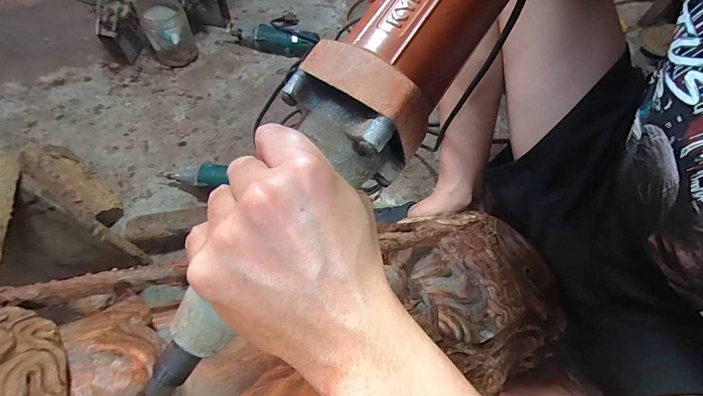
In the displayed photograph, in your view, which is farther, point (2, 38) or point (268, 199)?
point (2, 38)

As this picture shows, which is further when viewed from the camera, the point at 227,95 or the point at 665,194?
the point at 227,95

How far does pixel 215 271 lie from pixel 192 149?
63.9 centimetres

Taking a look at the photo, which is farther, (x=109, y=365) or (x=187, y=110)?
(x=187, y=110)

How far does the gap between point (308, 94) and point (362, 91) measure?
1.18 inches

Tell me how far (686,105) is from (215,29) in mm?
970

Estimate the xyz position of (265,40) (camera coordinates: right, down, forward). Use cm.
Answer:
(-20.9, -38.2, 83.0)

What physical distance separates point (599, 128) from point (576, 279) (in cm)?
17.1

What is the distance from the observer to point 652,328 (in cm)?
32.1

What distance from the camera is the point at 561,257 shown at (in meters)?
0.41

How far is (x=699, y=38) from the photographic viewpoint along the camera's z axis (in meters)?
0.20

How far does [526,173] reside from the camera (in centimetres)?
42.7

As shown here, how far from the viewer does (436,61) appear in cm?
17.4

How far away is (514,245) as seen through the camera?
1.374 feet

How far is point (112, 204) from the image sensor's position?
60.2cm

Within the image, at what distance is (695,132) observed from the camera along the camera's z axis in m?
0.20

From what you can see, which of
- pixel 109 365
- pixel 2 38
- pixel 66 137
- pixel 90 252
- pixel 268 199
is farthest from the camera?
pixel 2 38

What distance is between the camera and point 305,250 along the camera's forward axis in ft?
0.46

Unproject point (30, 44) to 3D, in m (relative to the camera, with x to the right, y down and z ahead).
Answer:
(-0.781, -0.373, 0.832)

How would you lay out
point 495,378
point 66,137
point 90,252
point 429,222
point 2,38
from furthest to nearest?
point 2,38 > point 66,137 > point 90,252 > point 429,222 > point 495,378

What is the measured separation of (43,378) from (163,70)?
2.706 feet

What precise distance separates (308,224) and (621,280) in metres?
0.37

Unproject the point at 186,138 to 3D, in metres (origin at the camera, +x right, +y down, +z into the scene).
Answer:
(-0.347, -0.126, 0.718)
